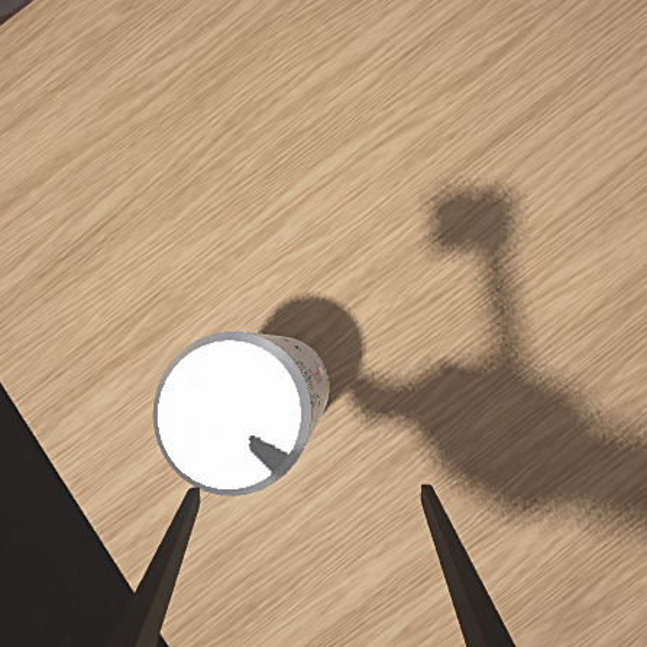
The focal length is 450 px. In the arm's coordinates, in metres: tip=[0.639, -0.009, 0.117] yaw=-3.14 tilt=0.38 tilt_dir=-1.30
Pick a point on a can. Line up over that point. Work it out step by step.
Can: pixel (239, 410)
Going straight down, the gripper lands at: (335, 414)
Gap right in the image ~ -0.032 m
Gap up in the image ~ 0.020 m
Image right, in the arm's axes = (cos(yaw), sin(yaw)) = (cos(-3.14), sin(-3.14)) = (-1.000, -0.002)
Image up, in the arm's axes = (-sin(yaw), cos(yaw)) = (0.002, -1.000)
Move = gap right * image right + gap up * image up = -0.032 * (-1.000, -0.002) + 0.020 * (0.002, -1.000) = (0.032, -0.020) m
Target = tip + move = (0.639, -0.009) + (0.032, -0.020) = (0.671, -0.029) m
Length of the move = sqrt(0.032**2 + (-0.020)**2) = 0.038 m
Lined up before moving (within 0.02 m)? 0.038 >= 0.02, so no
